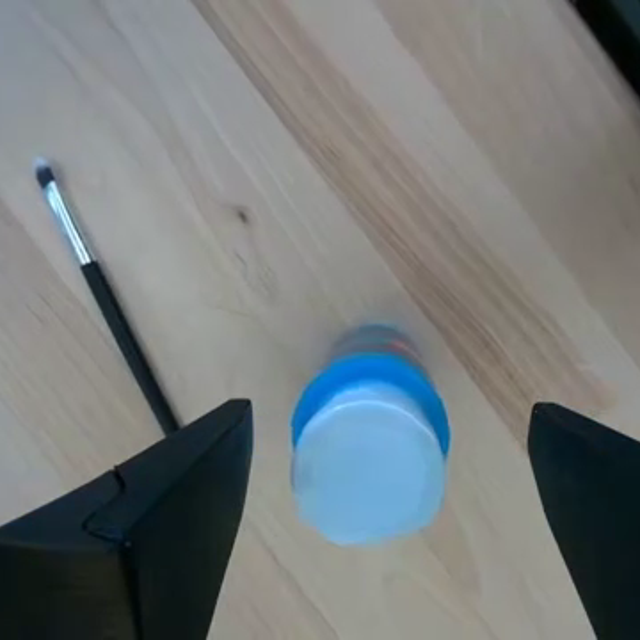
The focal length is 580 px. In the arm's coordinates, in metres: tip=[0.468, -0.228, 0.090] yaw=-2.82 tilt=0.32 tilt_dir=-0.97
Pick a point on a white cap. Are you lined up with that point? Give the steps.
White cap: pixel (368, 464)
Where the gripper would land: (389, 426)
Gap right in the picture ≈ -0.003 m
Gap up in the picture ≈ -0.004 m
Picture right, in the arm's axes = (cos(yaw), sin(yaw)) = (cos(-2.82), sin(-2.82)) = (-0.949, -0.316)
Picture up, in the arm's axes = (-sin(yaw), cos(yaw)) = (0.316, -0.949)
Move = gap right × picture right + gap up × picture up = -0.003 × (-0.949, -0.316) + (-0.004) × (0.316, -0.949) = (0.002, 0.005) m
Goal = tip + move = (0.468, -0.228) + (0.002, 0.005) = (0.470, -0.223) m
Distance to move = √(0.002² + 0.005²) = 0.005 m
Lined up (within 0.02 m)? 0.005 < 0.02, so yes
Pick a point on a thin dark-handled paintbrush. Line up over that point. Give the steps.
Thin dark-handled paintbrush: pixel (43, 175)
Where the gripper would land: (389, 426)
Gap right in the picture ≈ -0.119 m
Gap up in the picture ≈ 0.067 m
Picture right, in the arm's axes = (cos(yaw), sin(yaw)) = (cos(-2.82), sin(-2.82)) = (-0.949, -0.316)
Picture up, in the arm's axes = (-sin(yaw), cos(yaw)) = (0.316, -0.949)
Move = gap right × picture right + gap up × picture up = -0.119 × (-0.949, -0.316) + 0.067 × (0.316, -0.949) = (0.134, -0.026) m
Goal = tip + move = (0.468, -0.228) + (0.134, -0.026) = (0.602, -0.254) m
Distance to move = √(0.134² + (-0.026)²) = 0.136 m
Lined up already (within 0.02 m)? 0.136 ≥ 0.02, so no
